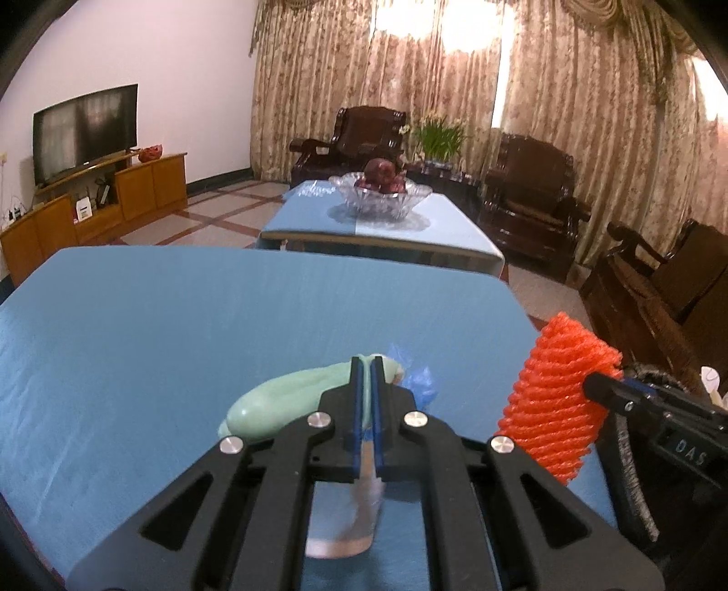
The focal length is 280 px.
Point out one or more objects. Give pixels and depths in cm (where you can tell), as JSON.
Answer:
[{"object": "blue tablecloth", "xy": [137, 341], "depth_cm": 27.1}, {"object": "TV cabinet", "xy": [91, 205]}, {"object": "glass fruit bowl", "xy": [378, 198]}, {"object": "clear plastic wrapper", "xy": [351, 514]}, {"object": "crumpled blue plastic scrap", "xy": [421, 384]}, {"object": "pale green glove", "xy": [282, 400], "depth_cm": 9.3}]

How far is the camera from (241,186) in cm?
305.9

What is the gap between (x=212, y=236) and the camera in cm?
176.4

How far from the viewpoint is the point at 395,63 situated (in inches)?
80.94

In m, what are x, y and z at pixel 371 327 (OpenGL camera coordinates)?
(0.006, -0.036, -0.351)

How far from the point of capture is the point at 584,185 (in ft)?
6.064

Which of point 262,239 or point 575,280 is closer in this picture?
point 262,239

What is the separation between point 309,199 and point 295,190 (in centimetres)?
13.7

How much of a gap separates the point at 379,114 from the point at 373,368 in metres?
2.854

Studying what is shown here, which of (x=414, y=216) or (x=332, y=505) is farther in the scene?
(x=414, y=216)

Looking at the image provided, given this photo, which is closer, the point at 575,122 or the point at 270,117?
the point at 575,122

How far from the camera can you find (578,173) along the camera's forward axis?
183.1 cm

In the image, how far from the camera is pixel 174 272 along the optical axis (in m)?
0.410

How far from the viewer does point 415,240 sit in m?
0.604

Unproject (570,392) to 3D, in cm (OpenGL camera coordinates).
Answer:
(12.9, -6.0, -13.5)

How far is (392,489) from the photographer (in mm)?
185

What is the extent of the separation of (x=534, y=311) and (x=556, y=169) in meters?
1.487

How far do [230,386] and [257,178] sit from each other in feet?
12.832
